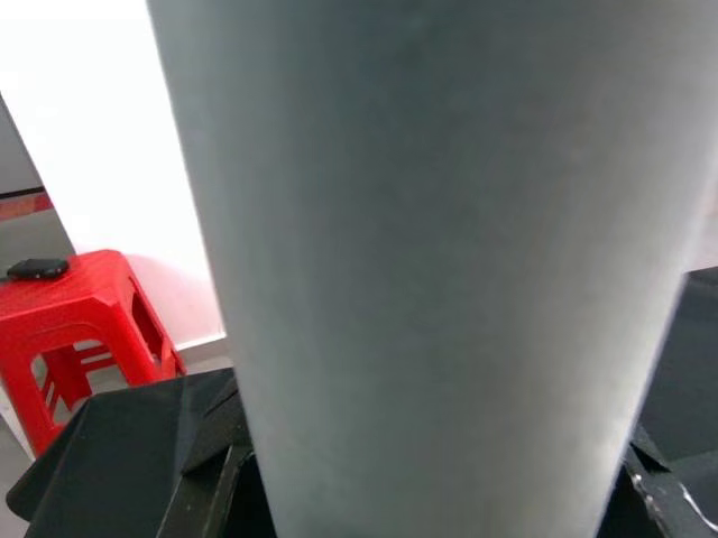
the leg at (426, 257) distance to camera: 0.043 metres
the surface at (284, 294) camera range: 0.049 metres
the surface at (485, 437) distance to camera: 0.052 metres
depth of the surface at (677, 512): 0.060 metres
